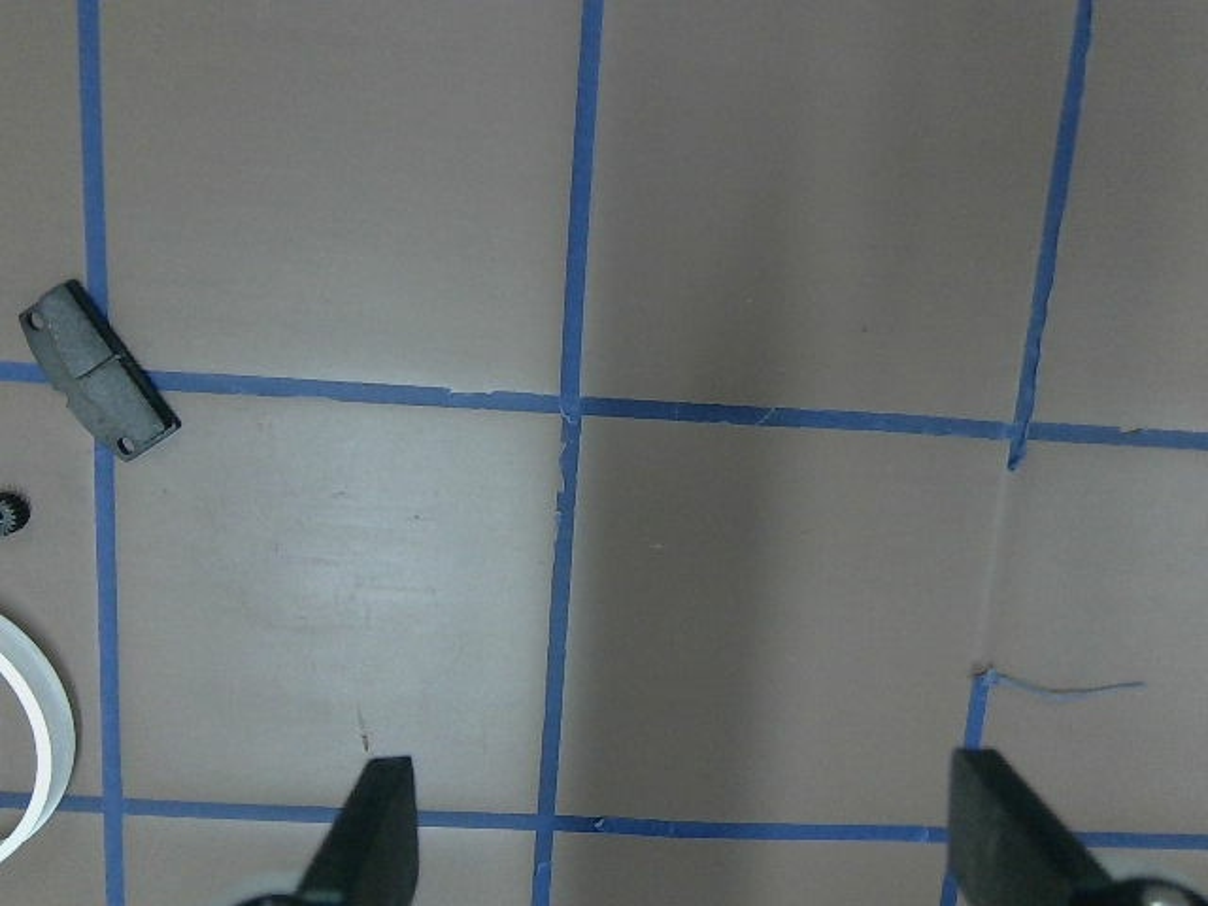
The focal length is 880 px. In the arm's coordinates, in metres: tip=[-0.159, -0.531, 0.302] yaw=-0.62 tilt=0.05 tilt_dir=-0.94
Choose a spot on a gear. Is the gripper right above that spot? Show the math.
Gear: at (14, 508)
Where the gripper would land: (608, 489)
Gap right in the image ≈ -0.308 m
Gap up in the image ≈ -0.001 m
Image right, in the arm's axes = (cos(yaw), sin(yaw)) = (cos(-0.62), sin(-0.62)) = (0.814, -0.581)
Image up, in the arm's axes = (-sin(yaw), cos(yaw)) = (0.581, 0.814)
Move = gap right × image right + gap up × image up = -0.308 × (0.814, -0.581) + (-0.001) × (0.581, 0.814) = (-0.251, 0.178) m
Target = tip + move = (-0.159, -0.531) + (-0.251, 0.178) = (-0.410, -0.353) m
Distance to move = √((-0.251)² + 0.178²) = 0.308 m
Lined up (within 0.02 m)? 0.308 ≥ 0.02, so no
